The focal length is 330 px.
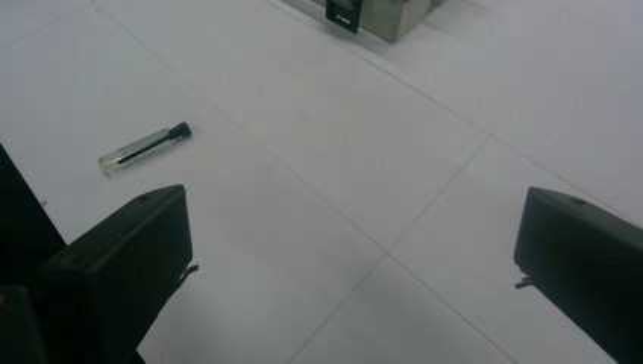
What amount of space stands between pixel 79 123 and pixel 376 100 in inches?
7.41

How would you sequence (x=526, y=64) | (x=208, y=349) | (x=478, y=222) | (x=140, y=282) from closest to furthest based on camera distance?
(x=140, y=282)
(x=208, y=349)
(x=478, y=222)
(x=526, y=64)

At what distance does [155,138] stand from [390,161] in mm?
135

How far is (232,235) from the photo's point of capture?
168mm

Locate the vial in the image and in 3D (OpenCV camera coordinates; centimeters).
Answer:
(144, 149), at (-10.0, -1.8, 18.7)

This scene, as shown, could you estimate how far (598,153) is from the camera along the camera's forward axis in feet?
0.588

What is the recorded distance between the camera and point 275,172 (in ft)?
0.603

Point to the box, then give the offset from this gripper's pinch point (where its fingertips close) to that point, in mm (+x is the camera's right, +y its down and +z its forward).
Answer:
(379, 15), offset (29, -113, 98)

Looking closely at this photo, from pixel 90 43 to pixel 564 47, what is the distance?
335mm

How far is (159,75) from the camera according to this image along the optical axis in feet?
0.736

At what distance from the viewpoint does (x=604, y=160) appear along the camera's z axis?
0.581 ft

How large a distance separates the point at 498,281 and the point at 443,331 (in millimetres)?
35

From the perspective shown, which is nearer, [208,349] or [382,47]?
[208,349]

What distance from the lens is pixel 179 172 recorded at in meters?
0.187

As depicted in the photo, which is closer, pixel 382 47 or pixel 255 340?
pixel 255 340

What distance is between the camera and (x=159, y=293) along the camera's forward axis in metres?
0.075

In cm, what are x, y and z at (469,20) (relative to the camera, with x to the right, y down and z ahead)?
(10.6, -11.5, 23.3)

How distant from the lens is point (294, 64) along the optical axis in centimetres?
22.2

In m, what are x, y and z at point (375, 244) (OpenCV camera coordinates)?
(0.027, 0.031, 0.162)
